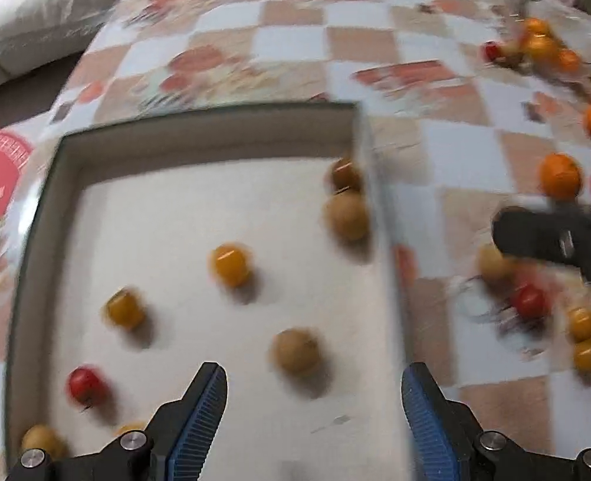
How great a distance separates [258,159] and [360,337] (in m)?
0.129

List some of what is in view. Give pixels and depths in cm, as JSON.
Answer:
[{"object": "tangerine", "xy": [559, 174], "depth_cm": 20.5}, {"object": "checkered counter", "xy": [292, 43], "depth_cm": 29.5}, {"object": "yellow tomato", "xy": [230, 264], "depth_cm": 18.2}, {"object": "red tomato", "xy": [85, 382], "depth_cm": 15.2}, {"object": "brown longan", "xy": [297, 352], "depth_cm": 15.8}, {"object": "white tray", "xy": [271, 202], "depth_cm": 21.9}]

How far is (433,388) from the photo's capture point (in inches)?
3.72

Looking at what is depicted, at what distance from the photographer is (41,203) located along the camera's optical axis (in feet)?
0.630

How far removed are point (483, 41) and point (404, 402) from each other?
0.377m

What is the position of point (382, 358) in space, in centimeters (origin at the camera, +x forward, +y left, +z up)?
(17.6, -4.5, -6.0)

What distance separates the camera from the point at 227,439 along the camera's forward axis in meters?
0.159

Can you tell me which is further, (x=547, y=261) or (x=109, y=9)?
(x=109, y=9)

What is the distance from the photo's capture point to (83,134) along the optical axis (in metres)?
0.215

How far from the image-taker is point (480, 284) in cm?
19.7

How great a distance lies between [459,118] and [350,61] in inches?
4.04

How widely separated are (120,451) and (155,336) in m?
0.121

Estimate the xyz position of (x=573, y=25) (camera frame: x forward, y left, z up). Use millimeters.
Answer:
(283, -323, 271)

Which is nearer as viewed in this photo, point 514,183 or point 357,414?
point 357,414

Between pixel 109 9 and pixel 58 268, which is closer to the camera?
pixel 58 268

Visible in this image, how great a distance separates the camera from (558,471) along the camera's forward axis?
0.056m

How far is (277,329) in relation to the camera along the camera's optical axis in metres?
0.185

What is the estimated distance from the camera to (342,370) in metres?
0.175
